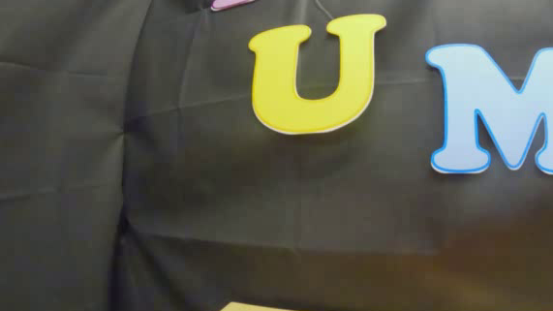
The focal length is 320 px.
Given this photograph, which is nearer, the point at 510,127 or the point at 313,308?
the point at 510,127

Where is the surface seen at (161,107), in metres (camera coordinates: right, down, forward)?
(-0.381, -0.189, 0.961)

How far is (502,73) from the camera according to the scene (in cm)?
54.6

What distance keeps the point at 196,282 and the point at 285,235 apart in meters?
0.342

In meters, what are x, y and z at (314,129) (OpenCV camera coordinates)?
(0.087, -0.071, 0.734)

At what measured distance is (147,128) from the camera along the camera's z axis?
966 millimetres

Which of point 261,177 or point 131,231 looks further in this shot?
point 131,231

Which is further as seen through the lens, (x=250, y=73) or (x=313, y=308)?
(x=250, y=73)

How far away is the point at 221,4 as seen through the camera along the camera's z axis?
978 millimetres

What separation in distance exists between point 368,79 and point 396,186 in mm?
297

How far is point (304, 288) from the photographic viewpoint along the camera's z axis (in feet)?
2.216

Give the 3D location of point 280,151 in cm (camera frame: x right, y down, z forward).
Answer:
(0.9, -1.1, 75.0)

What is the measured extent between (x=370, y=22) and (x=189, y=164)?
648 mm

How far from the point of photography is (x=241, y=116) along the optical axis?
818mm

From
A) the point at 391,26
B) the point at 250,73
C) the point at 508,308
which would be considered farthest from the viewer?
the point at 250,73

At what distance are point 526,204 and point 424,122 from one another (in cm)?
30.7

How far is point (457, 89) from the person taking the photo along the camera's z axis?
0.589 meters

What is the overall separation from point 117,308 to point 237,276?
526 millimetres

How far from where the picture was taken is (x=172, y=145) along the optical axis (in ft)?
2.968

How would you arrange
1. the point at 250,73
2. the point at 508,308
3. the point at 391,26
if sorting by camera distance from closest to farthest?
the point at 508,308 < the point at 391,26 < the point at 250,73

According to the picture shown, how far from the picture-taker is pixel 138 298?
2.989 ft

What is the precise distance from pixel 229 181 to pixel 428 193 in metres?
0.490

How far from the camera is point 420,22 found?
66.8 centimetres
